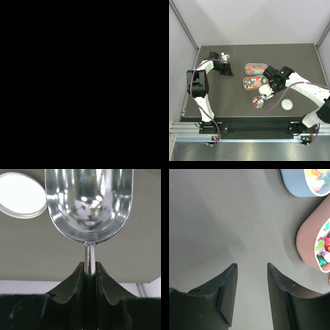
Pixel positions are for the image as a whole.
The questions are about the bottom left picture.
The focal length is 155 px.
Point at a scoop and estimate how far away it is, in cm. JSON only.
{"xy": [88, 195], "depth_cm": 9.6}
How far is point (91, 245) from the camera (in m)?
0.105
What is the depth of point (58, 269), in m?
0.482
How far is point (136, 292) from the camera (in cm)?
75.5
